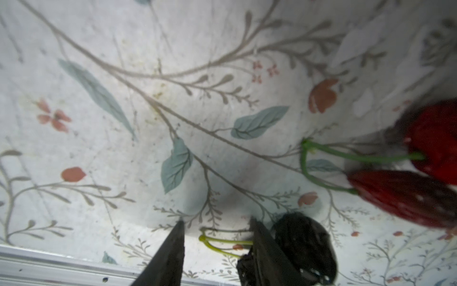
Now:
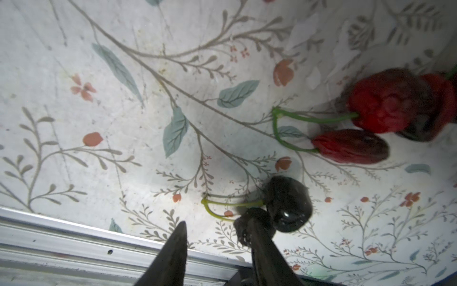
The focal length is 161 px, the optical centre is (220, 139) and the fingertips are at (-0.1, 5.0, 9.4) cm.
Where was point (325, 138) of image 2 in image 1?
[373, 184]
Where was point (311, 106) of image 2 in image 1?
[353, 137]
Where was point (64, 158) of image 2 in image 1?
[40, 194]
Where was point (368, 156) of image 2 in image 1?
[439, 220]
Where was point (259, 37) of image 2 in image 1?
[295, 49]
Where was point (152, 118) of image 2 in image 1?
[146, 151]
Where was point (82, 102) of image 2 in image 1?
[54, 133]
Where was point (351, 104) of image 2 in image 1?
[412, 140]
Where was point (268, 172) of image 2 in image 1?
[288, 208]
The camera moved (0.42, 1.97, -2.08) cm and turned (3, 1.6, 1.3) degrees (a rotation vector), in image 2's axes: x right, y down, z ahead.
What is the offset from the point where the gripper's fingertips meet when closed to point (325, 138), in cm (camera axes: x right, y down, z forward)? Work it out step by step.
Match in image 1: (373, 184)
Lens distortion: small
With the camera's turn undone = (373, 184) rotated by (-3, -1.6, -1.3) degrees = (368, 189)
Shift in y = 189 - 138 = 51 px
Pixels from centre = 189 - 139 = 50 px
Depth = (focal length * move down - pixels from centre * move ahead) / shift = (161 * 1.97 - 50 * (-2.08)) / 51 = (317.17 - (-104)) / 51 = 421.17 / 51 = 8.3 cm
Right of the camera = (x - centre x) * depth / focal length = (325 - 220) * 8.3 / 161 = 5.4 cm
Down from the camera = (y - centre y) * depth / focal length = (138 - 139) * 8.3 / 161 = -0.1 cm
From the fingertips = (right, down, depth) - fingertips = (5.4, -0.1, 8.3) - (-0.1, 5.0, 9.4) = (5.5, -5.1, -1.1) cm
If I closed now, would that point be between the fingertips? no
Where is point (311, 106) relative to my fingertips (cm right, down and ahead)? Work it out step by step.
Match in image 1: (353, 137)
Lens distortion: small
With the camera's turn undone = (353, 137) rotated by (-3, -1.6, -1.3) degrees = (346, 142)
Shift in y = 142 - 106 = 36 px
Pixels from centre = 142 - 139 = 3 px
Depth = (focal length * move down - pixels from centre * move ahead) / shift = (161 * 1.97 - 3 * (-2.08)) / 36 = (317.17 - (-6.24)) / 36 = 323.41 / 36 = 9.0 cm
Right of the camera = (x - centre x) * depth / focal length = (311 - 220) * 9.0 / 161 = 5.1 cm
Down from the camera = (y - centre y) * depth / focal length = (106 - 139) * 9.0 / 161 = -1.8 cm
From the fingertips = (right, down, depth) - fingertips = (5.1, -1.8, 9.0) - (-0.1, 5.0, 9.4) = (5.2, -6.8, -0.4) cm
If I closed now, would that point be between the fingertips? no
